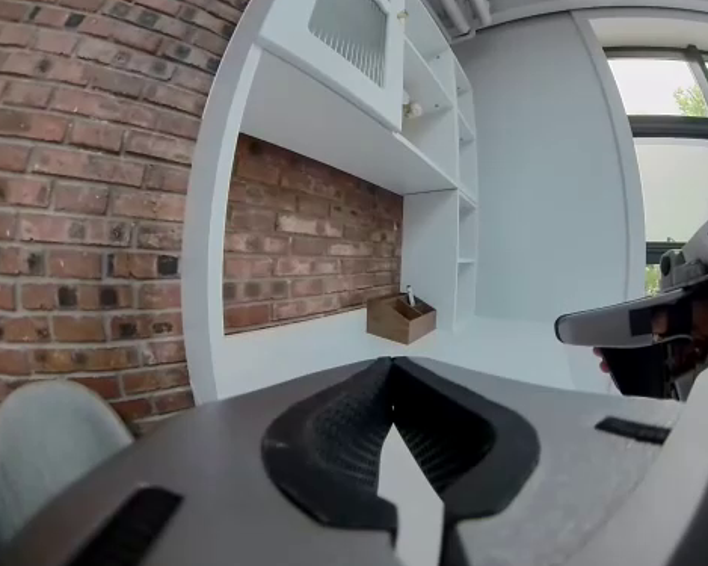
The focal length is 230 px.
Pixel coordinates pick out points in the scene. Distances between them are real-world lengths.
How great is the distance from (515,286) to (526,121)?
3.212 ft

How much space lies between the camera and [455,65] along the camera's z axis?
0.68 m

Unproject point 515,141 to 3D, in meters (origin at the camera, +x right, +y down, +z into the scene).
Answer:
(0.917, -0.797, 0.943)

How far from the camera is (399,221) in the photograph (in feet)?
3.23

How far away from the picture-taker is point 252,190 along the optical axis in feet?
1.68

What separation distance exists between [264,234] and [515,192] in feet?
4.11

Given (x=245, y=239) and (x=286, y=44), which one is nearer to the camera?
(x=286, y=44)

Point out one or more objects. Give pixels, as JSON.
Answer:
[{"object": "door", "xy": [355, 14]}]

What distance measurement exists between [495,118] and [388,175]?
1.05 metres

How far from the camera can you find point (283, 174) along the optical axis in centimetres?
55.7

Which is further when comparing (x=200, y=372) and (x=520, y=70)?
(x=520, y=70)

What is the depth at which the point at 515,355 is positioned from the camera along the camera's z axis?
530mm

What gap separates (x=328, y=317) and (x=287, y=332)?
0.13 metres

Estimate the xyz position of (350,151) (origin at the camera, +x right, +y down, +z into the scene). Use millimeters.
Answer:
(-14, -315, 494)

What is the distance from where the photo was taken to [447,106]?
64.1cm

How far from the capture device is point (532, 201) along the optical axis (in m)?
0.94

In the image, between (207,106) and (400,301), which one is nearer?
(207,106)

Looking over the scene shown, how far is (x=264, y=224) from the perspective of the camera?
0.55 meters
